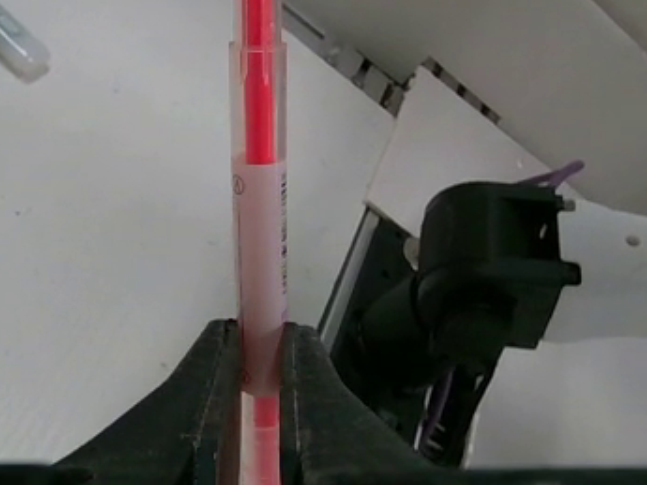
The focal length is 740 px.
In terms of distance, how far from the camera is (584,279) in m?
0.362

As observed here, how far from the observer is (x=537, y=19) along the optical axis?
637mm

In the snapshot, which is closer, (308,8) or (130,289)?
(130,289)

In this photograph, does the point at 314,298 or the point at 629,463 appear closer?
the point at 314,298

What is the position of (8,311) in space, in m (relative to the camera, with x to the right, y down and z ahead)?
(-0.155, 0.034, 0.354)

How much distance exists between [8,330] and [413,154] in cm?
35.6

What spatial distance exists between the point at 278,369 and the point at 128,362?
26.1cm

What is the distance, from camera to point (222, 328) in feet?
0.445

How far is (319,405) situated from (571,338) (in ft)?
1.038

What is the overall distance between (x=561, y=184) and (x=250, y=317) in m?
0.637

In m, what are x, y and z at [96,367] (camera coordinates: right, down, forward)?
(-0.115, 0.064, 0.367)

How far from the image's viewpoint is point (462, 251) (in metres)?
0.371

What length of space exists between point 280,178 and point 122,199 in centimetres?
30.9

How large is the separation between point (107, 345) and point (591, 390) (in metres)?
0.392

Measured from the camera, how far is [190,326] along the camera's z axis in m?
0.410

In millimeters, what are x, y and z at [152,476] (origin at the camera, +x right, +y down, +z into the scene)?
(-17, 23, 72)

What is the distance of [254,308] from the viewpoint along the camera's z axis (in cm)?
14.0

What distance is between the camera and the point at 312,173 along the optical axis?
527mm

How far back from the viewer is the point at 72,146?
0.421 metres

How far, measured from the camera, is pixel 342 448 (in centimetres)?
8.2

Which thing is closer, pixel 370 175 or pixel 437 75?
pixel 370 175

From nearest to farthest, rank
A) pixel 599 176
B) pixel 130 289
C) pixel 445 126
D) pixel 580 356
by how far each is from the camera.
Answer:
1. pixel 130 289
2. pixel 580 356
3. pixel 445 126
4. pixel 599 176

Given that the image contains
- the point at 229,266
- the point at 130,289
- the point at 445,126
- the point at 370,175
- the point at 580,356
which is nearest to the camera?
the point at 130,289
